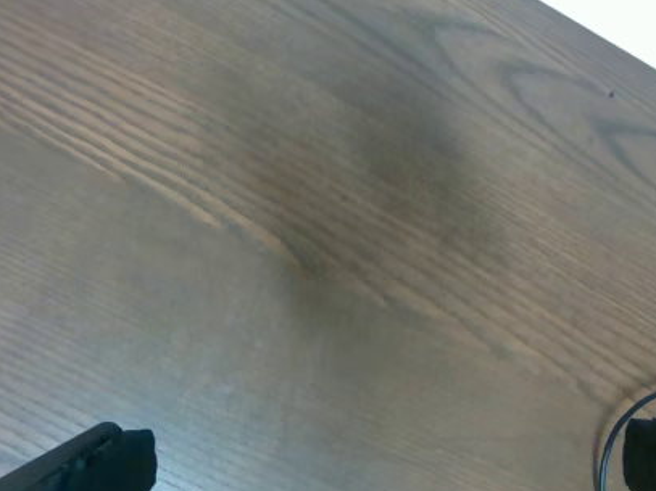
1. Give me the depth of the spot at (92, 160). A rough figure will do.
The z-distance from the camera to the spot at (92, 160) is 39 cm.
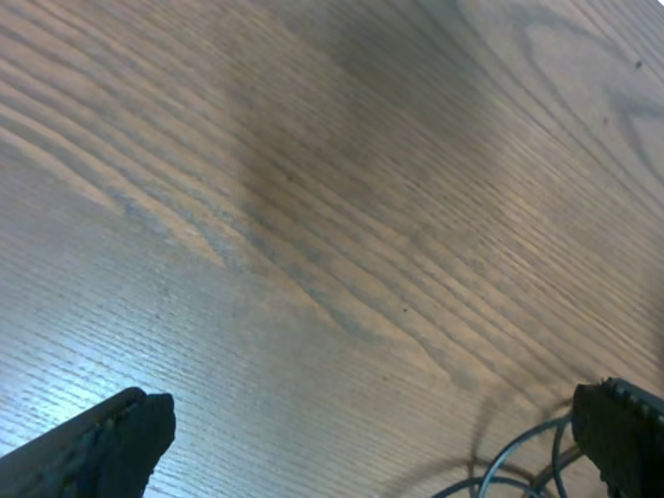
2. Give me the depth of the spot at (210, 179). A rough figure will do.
The z-distance from the camera to the spot at (210, 179) is 26 cm.
